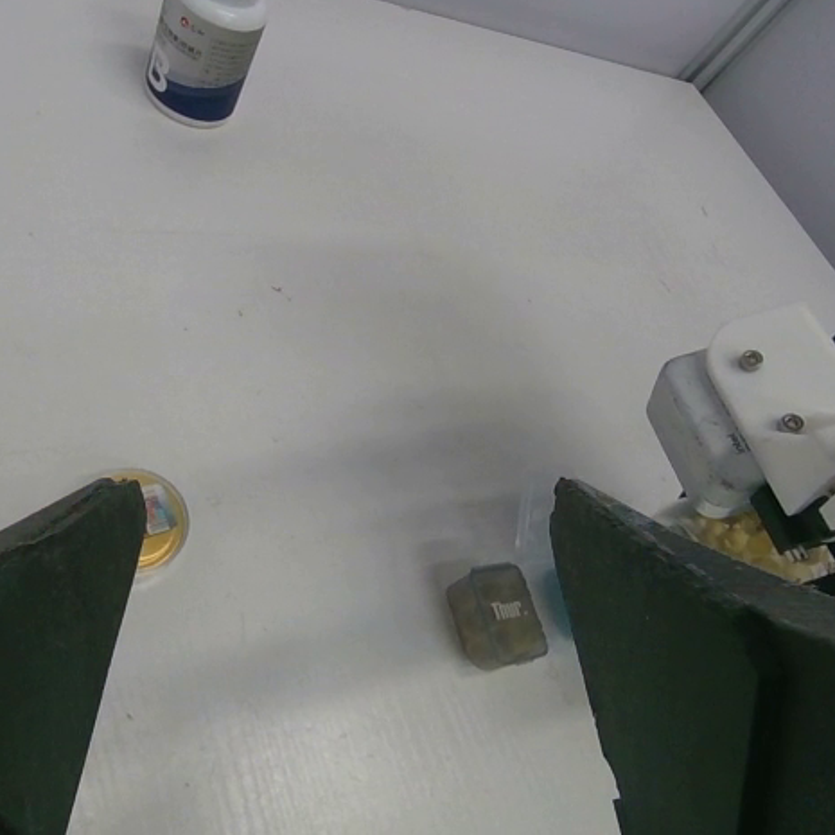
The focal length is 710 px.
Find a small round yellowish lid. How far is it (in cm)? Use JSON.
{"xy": [167, 516], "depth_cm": 25.1}
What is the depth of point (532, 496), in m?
0.351
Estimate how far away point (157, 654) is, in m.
0.239
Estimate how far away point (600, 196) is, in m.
0.543
